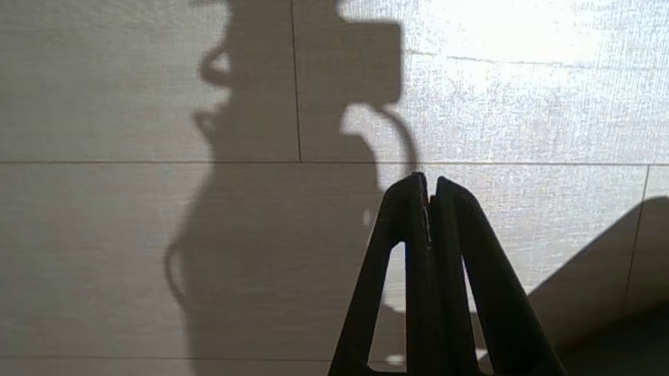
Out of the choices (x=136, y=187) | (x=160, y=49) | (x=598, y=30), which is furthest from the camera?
(x=136, y=187)

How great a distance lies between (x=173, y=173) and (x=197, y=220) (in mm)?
46

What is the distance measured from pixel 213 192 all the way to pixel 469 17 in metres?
0.253

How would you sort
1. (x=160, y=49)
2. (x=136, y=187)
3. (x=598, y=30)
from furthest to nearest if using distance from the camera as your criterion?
(x=136, y=187)
(x=160, y=49)
(x=598, y=30)

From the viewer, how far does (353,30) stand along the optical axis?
45.9cm

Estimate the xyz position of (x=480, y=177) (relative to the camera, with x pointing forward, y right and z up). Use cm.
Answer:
(48.8, 12.3, 0.9)

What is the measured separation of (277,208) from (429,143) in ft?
0.465

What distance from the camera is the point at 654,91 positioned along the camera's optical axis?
450mm

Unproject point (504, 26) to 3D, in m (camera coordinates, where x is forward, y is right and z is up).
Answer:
(0.446, 0.130, 0.123)

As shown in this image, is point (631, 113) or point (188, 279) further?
point (188, 279)

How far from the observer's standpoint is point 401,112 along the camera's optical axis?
47.6 cm

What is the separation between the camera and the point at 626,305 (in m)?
0.513

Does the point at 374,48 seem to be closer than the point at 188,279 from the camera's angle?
Yes

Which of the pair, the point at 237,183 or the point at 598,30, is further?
the point at 237,183

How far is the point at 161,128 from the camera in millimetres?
500

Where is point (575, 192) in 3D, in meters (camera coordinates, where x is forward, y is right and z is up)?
(0.484, 0.204, -0.004)

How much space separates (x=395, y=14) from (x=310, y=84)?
0.085m

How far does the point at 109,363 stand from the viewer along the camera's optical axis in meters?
0.588

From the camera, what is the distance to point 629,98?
0.454 metres

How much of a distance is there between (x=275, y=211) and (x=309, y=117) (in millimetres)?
89

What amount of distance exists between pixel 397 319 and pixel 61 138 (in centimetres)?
32.9

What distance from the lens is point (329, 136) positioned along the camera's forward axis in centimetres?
48.8

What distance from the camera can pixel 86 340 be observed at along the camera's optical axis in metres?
0.581
